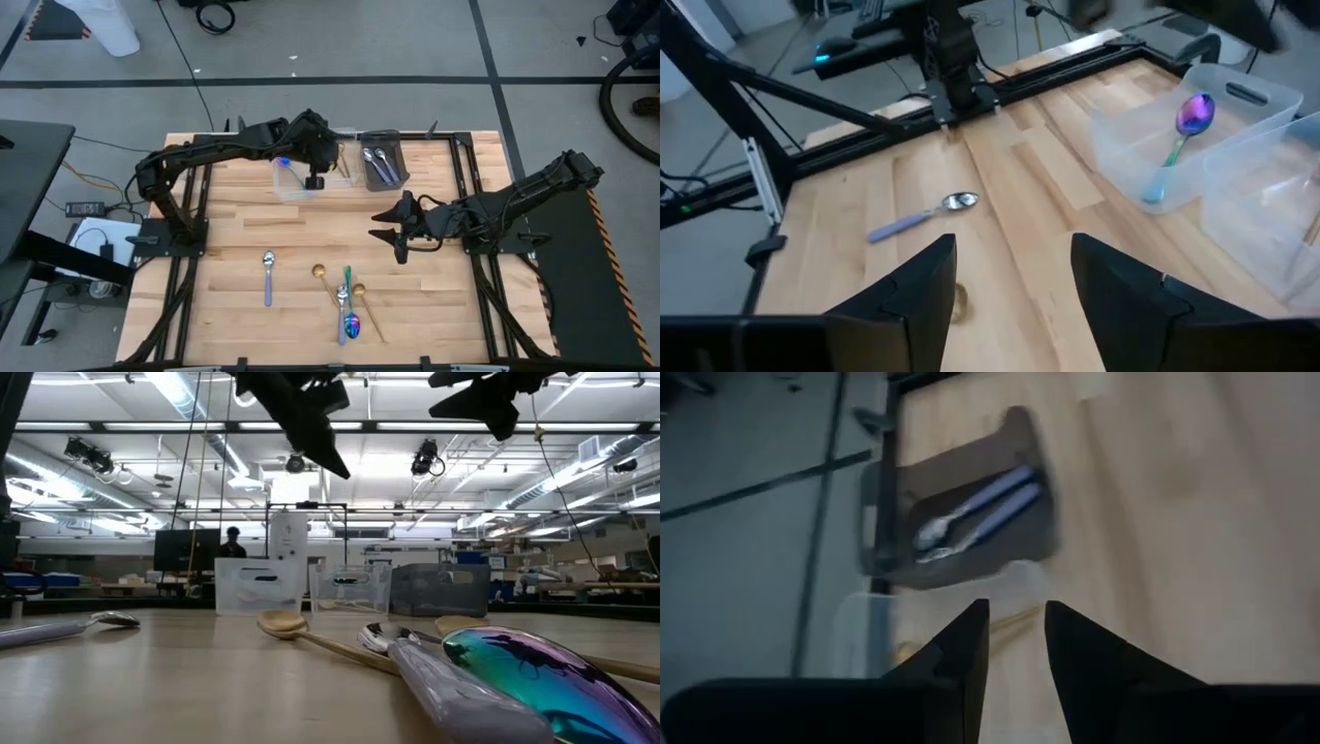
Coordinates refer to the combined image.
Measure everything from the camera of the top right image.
Q1. The iridescent spoon located at (1181,130) — how far ahead of the fingertips along the approach axis?
A1. Roughly 35.3 cm.

Q2. Is the iridescent spoon located at (1181,130) to the gripper's left or to its right?
A2. Right.

